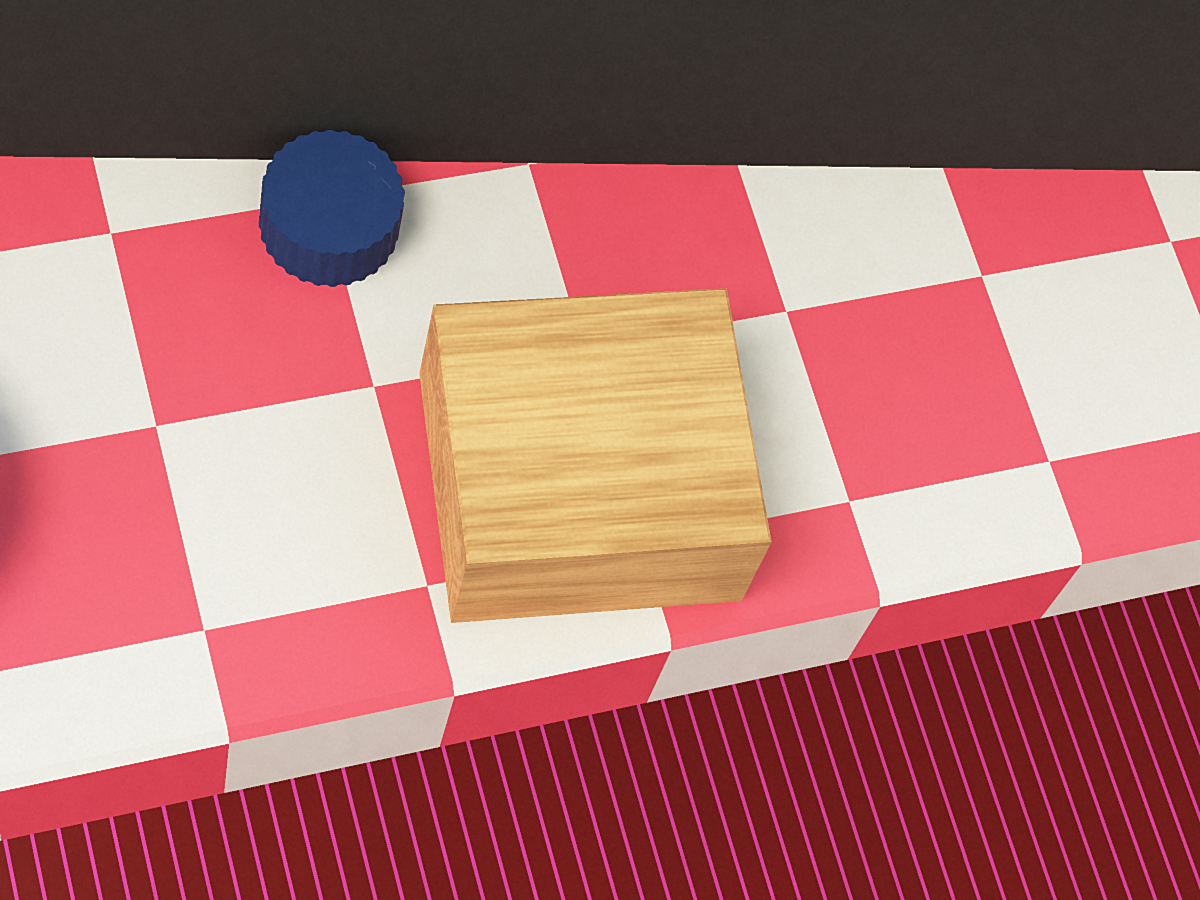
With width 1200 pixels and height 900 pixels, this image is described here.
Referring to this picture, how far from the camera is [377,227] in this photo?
515 millimetres

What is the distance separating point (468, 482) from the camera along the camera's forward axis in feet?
1.574

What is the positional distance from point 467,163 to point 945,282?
0.091 meters

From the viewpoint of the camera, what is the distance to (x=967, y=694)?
1.419 m

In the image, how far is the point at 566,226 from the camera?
534 mm

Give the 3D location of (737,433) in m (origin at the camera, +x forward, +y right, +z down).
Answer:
(0.491, 0.023, -0.003)

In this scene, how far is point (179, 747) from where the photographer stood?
1.584 ft

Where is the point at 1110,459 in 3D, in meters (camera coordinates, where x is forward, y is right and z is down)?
(0.531, 0.093, 0.002)

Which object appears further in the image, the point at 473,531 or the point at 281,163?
the point at 281,163

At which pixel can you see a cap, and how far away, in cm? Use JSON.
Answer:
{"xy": [331, 208], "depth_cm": 51.5}

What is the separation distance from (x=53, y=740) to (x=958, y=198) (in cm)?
19.6

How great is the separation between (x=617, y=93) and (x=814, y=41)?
0.120 feet

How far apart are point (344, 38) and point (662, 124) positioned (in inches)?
2.56

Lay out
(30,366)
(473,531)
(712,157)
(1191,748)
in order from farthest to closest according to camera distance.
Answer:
(1191,748) → (712,157) → (30,366) → (473,531)

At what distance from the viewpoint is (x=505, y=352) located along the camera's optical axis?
1.610 feet

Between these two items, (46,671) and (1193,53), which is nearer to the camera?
(46,671)

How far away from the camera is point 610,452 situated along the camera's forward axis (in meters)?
0.486

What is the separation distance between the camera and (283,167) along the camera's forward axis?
1.696ft
